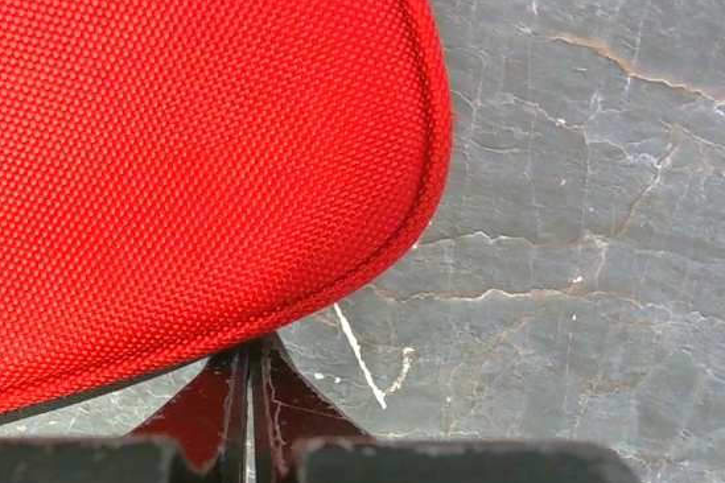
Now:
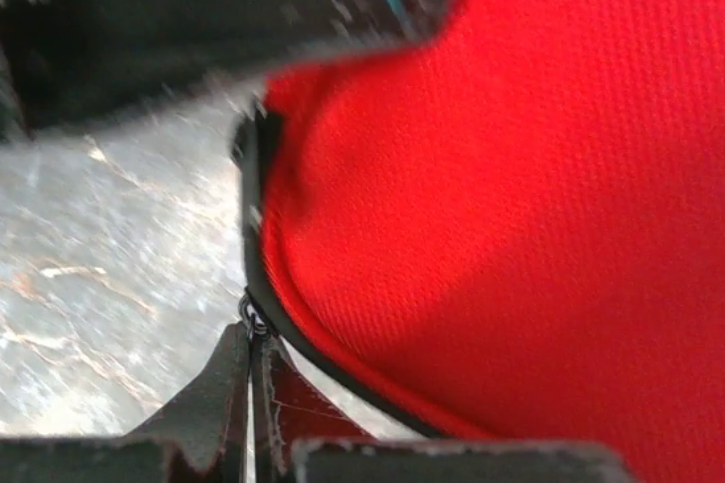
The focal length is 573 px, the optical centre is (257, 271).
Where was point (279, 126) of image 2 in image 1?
moved
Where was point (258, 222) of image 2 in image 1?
out of view
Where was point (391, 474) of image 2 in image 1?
on the gripper
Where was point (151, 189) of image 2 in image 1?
out of view
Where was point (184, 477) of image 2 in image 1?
on the gripper
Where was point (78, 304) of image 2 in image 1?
out of view
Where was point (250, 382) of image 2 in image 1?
on the gripper
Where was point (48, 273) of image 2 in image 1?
out of view
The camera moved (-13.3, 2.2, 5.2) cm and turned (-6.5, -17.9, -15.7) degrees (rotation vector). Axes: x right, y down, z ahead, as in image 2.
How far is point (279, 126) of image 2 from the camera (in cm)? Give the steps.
Match in image 1: it moved, so can't triangulate
Depth ≈ 12.1 cm
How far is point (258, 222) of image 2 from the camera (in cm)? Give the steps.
Match in image 1: out of view, so can't triangulate
Depth ≈ 12.4 cm
